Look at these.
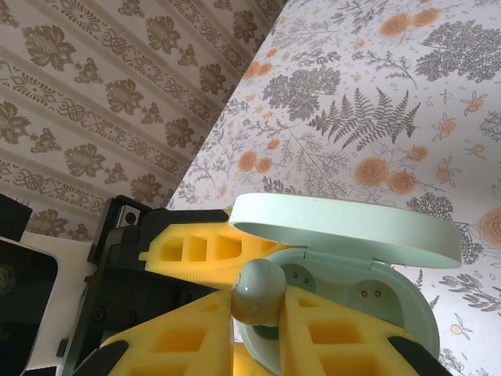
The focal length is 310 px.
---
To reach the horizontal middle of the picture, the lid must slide left.
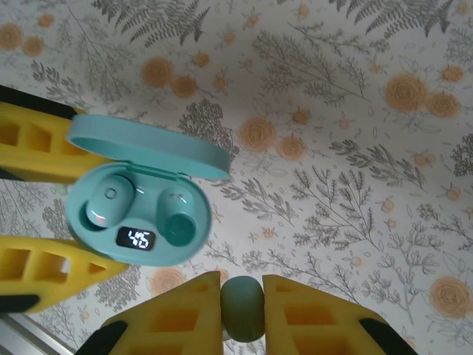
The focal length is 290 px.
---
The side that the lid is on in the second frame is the left.
